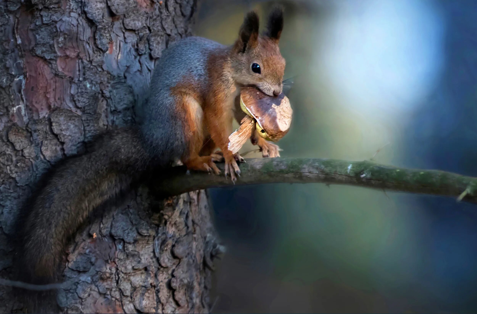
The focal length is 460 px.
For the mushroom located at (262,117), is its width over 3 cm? Yep
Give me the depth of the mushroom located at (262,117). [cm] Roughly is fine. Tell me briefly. It's about 41 cm away.
